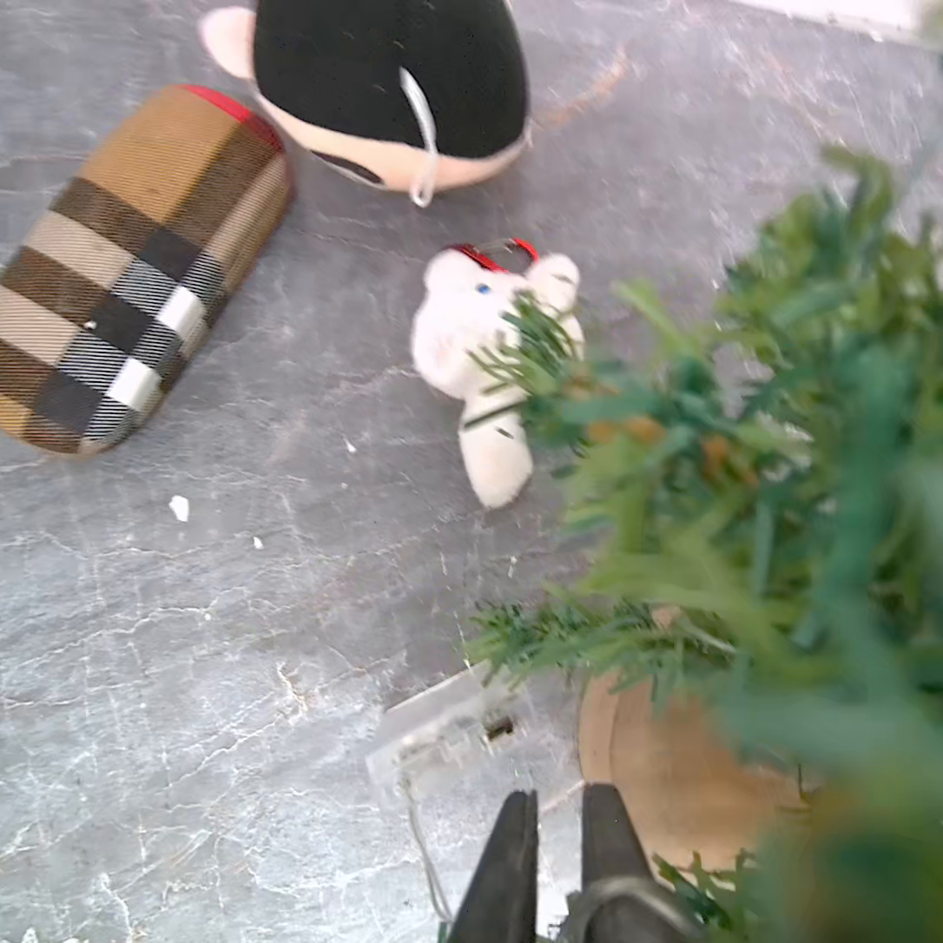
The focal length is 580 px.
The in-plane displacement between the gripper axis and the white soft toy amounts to 0.041m to the left and 0.038m up.
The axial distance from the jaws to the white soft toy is 0.183m.
